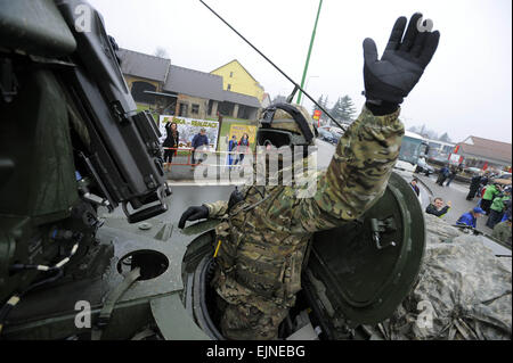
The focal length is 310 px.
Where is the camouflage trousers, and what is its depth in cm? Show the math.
Pixel: (250, 320)
Opposite edges: (221, 318), (281, 322)
Size in the image = sqrt((281 - 221)^2 + (322 - 318)^2) = 60 px
True size: about 24.3 cm
Distance from the camera = focal length * true size / size in the image = 310 * 24.3 / 60 = 125.5 cm
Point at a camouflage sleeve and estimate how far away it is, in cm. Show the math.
Pixel: (353, 172)
Opposite edges: (311, 231), (399, 109)
Size in the image = sqrt((399 - 311)^2 + (231 - 109)^2) = 150 px
True size: about 41.7 cm
Distance from the camera = focal length * true size / size in the image = 310 * 41.7 / 150 = 86.2 cm
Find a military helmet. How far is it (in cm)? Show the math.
Pixel: (285, 126)
Opposite edges: (259, 125), (312, 126)
Size in the image = sqrt((312 - 259)^2 + (126 - 125)^2) = 53 px
True size: about 21.9 cm
Distance from the camera = focal length * true size / size in the image = 310 * 21.9 / 53 = 128.1 cm
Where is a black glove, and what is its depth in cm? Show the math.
Pixel: (397, 64)
Opposite edges: (369, 107), (421, 14)
Size in the image = sqrt((421 - 369)^2 + (107 - 14)^2) = 107 px
True size: about 27.7 cm
Distance from the camera = focal length * true size / size in the image = 310 * 27.7 / 107 = 80.3 cm
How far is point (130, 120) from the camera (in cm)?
98.5
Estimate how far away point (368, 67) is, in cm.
81.9
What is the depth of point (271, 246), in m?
1.202
